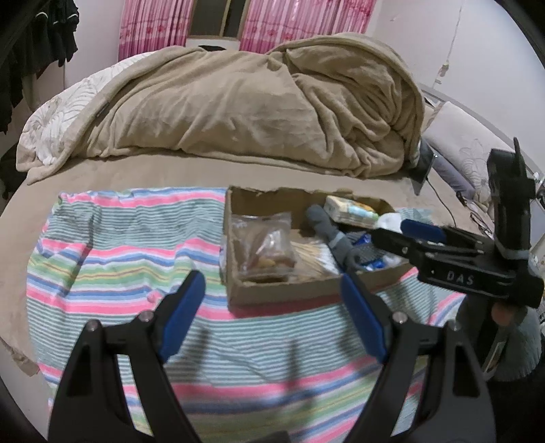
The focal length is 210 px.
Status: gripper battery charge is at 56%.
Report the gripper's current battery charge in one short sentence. The gripper's battery charge is at 56%.
If I'm looking through this camera, how far away is the striped cloth seen at (119, 259)? Answer in a sentence. Seen from the camera, the striped cloth seen at (119, 259) lies at a depth of 207 millimetres.
How far into the scene is pixel (377, 116), counting from the camera? Answer in a sentence. The z-distance from the camera to pixel (377, 116) is 448 millimetres.
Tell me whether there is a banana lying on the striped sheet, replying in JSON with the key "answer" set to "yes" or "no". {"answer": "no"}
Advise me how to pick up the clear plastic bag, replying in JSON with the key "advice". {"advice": "Pinch a loose fold of the plastic gently and lift slowly so it does not tear or slip."}
depth from camera for the box seen at (273, 293)
Answer in a sentence. The z-distance from the camera to the box seen at (273, 293) is 181 millimetres.
Depth check: which is nearer the camera, pixel (338, 304) or pixel (275, 56)? Answer in a sentence. When pixel (338, 304) and pixel (275, 56) are compared by distance to the camera, the closer is pixel (338, 304).
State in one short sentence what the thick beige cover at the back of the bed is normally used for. It is normally used to keep someone warm in bed.
